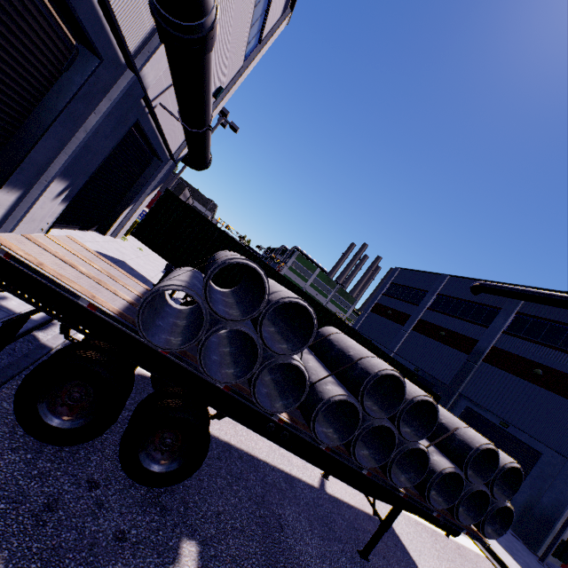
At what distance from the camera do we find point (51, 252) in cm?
381

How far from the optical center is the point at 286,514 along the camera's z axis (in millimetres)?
4977

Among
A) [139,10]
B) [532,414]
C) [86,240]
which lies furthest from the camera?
[532,414]

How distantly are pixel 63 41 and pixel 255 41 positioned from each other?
12.0m

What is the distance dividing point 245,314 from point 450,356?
25.9 metres

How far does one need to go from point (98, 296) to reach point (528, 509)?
75.0 feet

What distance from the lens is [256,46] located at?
14570 millimetres

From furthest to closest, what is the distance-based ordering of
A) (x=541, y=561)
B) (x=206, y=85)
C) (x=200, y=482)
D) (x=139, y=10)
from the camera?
(x=541, y=561) → (x=206, y=85) → (x=139, y=10) → (x=200, y=482)

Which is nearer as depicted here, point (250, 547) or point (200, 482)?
point (250, 547)

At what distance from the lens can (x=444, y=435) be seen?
5.72m

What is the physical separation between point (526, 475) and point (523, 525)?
2650mm

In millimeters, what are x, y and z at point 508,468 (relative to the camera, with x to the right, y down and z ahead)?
(4361, 3584, 5527)

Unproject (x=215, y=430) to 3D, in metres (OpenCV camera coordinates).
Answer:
(-1.40, 2.99, 5.79)

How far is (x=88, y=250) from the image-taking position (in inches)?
195

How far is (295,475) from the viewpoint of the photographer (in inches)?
248

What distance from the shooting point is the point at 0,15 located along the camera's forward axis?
13.2 ft

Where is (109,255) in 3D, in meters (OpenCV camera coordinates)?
(-6.76, -1.12, 11.01)

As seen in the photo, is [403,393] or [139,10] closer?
[403,393]

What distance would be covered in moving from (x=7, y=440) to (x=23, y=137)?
18.6ft

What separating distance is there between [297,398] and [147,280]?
31.0 ft

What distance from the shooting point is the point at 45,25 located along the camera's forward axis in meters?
4.69

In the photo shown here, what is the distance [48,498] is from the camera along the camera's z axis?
112 inches

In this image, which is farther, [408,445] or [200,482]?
[408,445]
